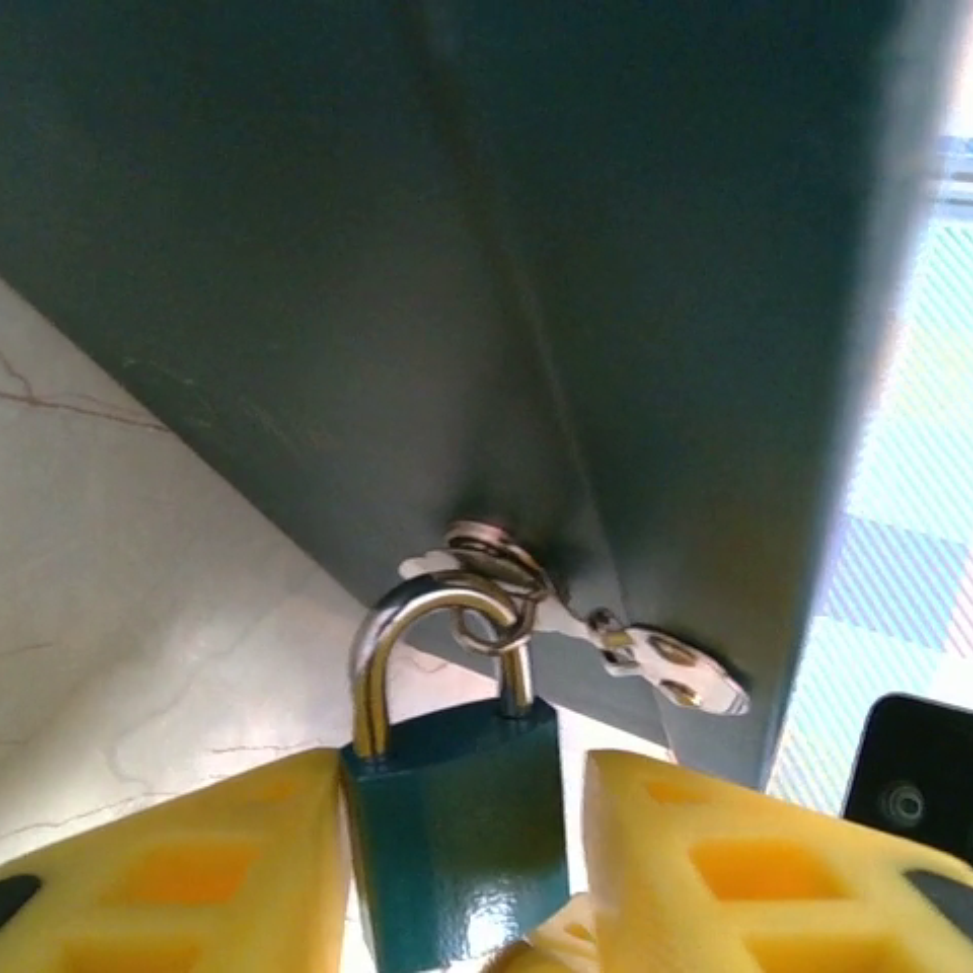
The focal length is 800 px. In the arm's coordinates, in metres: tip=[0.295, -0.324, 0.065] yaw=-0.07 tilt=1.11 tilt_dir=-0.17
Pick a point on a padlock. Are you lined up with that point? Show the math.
Padlock: at (444, 811)
Where the gripper would land, going straight down: (469, 790)
Gap right in the picture ≈ -0.007 m
Gap up in the picture ≈ 0.004 m
Picture right, in the arm's axes = (cos(yaw), sin(yaw)) = (cos(-0.07), sin(-0.07)) = (0.998, -0.070)
Picture up, in the arm's axes = (-sin(yaw), cos(yaw)) = (0.070, 0.998)
Move = gap right · picture right + gap up · picture up = -0.007 · (0.998, -0.070) + 0.004 · (0.070, 0.998) = (-0.007, 0.004) m
Target = tip + move = (0.295, -0.324) + (-0.007, 0.004) = (0.288, -0.320) m
Distance to move = √((-0.007)² + 0.004²) = 0.008 m
Lined up (within 0.02 m)? 0.008 < 0.02, so yes
